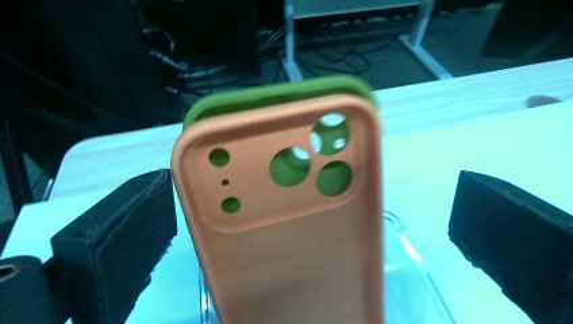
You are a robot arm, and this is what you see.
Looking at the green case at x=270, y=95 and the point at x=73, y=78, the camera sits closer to the green case at x=270, y=95.
